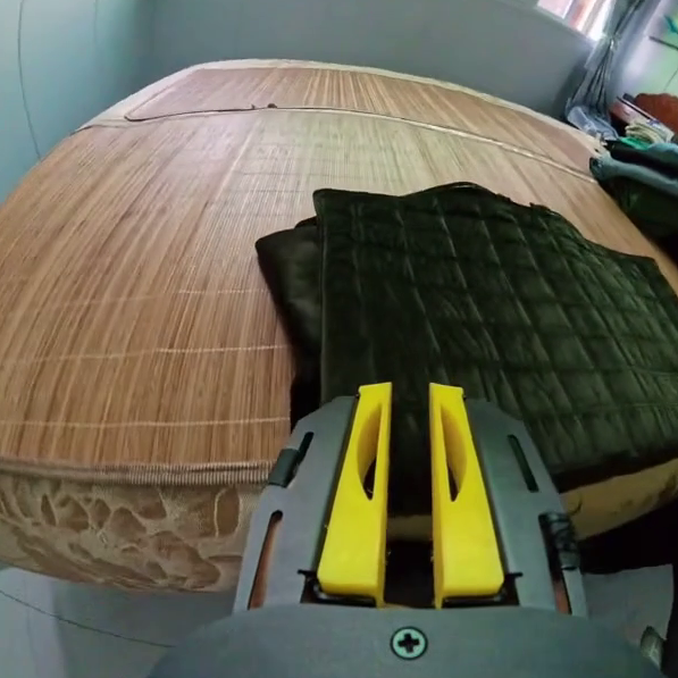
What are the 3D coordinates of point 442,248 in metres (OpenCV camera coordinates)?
(0.110, -0.103, 0.339)

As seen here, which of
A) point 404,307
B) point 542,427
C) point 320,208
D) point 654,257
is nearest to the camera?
point 542,427

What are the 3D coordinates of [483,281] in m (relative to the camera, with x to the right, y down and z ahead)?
(0.148, -0.065, 0.315)

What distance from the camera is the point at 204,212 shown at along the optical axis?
40.4 centimetres

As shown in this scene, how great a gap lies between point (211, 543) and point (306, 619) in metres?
0.210

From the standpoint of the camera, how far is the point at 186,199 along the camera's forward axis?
0.427 m

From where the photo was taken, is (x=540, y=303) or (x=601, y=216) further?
(x=601, y=216)

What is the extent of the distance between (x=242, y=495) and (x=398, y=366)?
0.480 ft

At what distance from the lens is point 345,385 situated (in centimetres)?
20.5

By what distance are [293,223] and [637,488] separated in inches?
20.95

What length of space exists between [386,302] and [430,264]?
0.291 feet

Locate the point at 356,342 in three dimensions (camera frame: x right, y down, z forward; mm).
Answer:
(12, 2, 231)

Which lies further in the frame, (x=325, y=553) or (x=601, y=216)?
(x=601, y=216)

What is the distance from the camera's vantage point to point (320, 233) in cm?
33.1

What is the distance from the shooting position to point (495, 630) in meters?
0.035

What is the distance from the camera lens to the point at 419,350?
23.8cm

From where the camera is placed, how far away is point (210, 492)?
0.691 feet

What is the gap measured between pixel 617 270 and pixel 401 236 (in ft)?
1.255

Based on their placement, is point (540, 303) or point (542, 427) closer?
point (542, 427)

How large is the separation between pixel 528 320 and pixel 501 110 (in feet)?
4.205

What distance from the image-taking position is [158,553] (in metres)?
0.203

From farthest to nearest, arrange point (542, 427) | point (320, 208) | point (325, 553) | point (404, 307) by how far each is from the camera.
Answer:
point (320, 208), point (404, 307), point (542, 427), point (325, 553)

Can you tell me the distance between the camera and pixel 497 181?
0.567m
